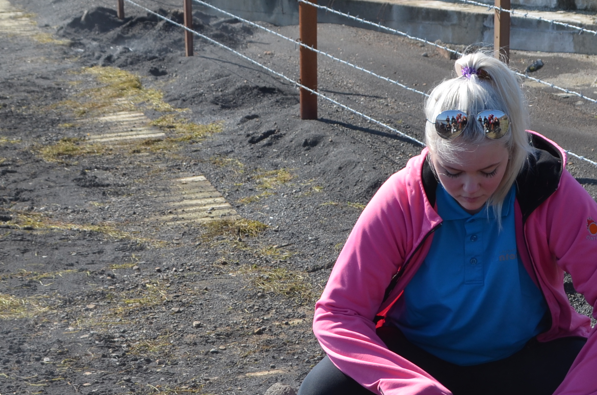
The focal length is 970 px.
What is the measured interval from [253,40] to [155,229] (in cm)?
520

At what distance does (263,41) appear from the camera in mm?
10188

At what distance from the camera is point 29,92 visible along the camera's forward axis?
8.38 m

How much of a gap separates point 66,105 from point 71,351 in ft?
14.6

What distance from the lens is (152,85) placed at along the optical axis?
8.56 meters

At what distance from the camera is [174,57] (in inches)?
363

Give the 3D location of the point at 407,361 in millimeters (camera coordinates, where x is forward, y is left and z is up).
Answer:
(2544, -288, -434)

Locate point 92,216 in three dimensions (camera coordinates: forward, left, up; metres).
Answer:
(5.50, 1.15, -0.11)

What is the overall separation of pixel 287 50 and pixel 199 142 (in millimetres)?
3083

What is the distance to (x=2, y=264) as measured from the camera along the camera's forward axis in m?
4.77

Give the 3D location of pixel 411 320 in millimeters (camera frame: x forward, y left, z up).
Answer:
(2743, -321, -349)

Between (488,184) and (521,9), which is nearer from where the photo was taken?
(488,184)

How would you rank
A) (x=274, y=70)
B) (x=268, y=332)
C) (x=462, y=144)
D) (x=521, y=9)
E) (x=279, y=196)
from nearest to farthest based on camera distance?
(x=462, y=144), (x=268, y=332), (x=279, y=196), (x=274, y=70), (x=521, y=9)

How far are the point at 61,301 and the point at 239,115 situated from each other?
323 centimetres

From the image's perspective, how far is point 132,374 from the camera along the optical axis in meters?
3.68

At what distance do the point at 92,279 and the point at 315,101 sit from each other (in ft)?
8.88

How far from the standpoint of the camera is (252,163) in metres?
6.34

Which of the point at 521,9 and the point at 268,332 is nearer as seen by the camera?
the point at 268,332

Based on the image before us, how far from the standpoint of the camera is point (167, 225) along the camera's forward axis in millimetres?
5342

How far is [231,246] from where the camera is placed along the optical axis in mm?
4995

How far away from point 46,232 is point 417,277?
3.02 metres

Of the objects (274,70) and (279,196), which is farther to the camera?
(274,70)

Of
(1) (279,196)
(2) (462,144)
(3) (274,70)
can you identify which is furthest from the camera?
(3) (274,70)
